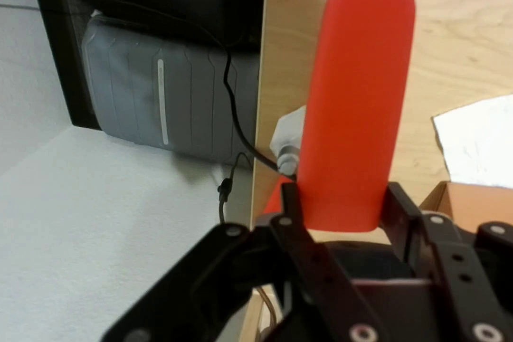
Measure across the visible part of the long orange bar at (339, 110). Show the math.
Physical span: about 4.1 cm
Opposite edges: (307, 106), (399, 120)
Span in pixels = sqrt((399 - 307)^2 + (120 - 106)^2) = 93 px
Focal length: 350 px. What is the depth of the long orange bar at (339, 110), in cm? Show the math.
Depth = focal length * physical span / span in pixels = 350 * 4.1 / 93 = 15.4 cm
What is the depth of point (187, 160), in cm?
108.3
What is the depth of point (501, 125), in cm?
28.4
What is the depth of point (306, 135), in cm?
16.0
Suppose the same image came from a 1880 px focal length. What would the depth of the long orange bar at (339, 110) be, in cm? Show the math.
Depth = focal length * physical span / span in pixels = 1880 * 4.1 / 93 = 82.9 cm
